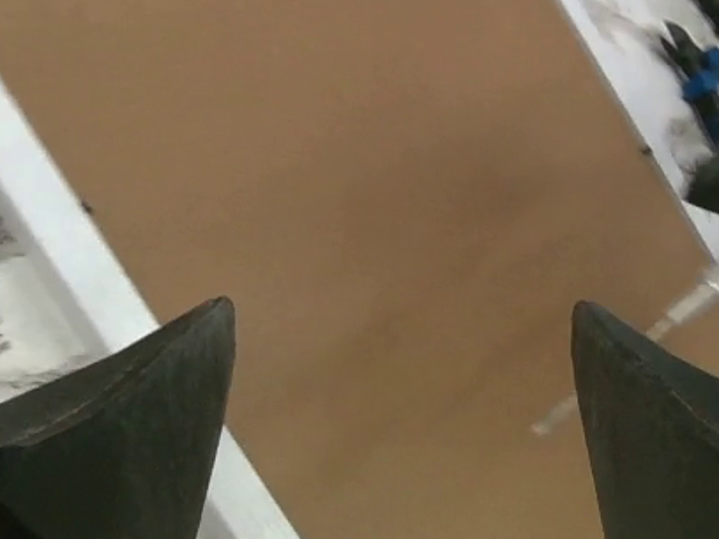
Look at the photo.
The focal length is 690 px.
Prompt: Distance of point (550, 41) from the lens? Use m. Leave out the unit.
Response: 0.398

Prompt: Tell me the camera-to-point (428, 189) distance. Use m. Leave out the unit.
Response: 0.327

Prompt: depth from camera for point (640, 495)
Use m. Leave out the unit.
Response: 0.099

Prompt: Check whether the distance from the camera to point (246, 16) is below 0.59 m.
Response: yes

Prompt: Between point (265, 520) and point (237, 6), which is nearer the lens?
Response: point (265, 520)

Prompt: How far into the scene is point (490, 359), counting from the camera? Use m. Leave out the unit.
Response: 0.320

